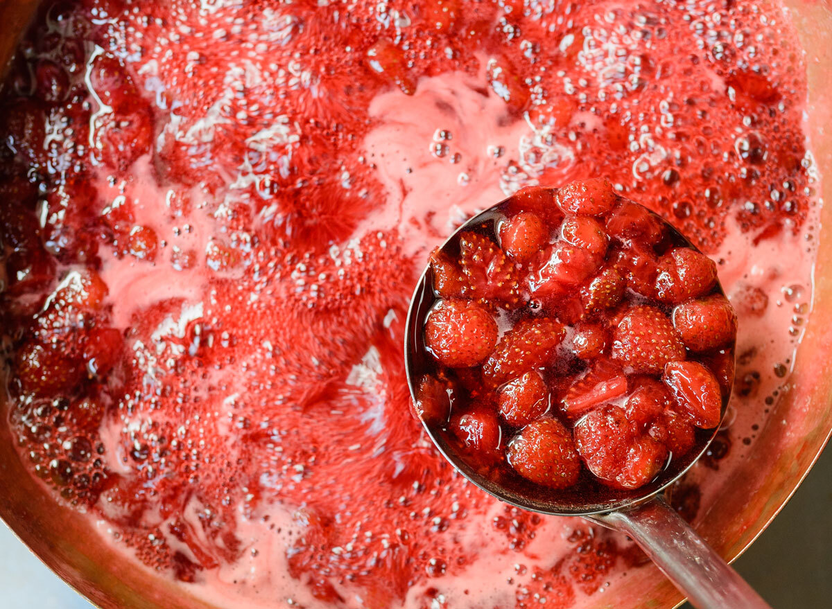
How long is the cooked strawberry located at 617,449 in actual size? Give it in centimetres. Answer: The longest measurement of the cooked strawberry located at 617,449 is around 2.6 cm.
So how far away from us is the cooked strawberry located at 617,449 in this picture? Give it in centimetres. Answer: The camera is separated from the cooked strawberry located at 617,449 by 27.6 cm.
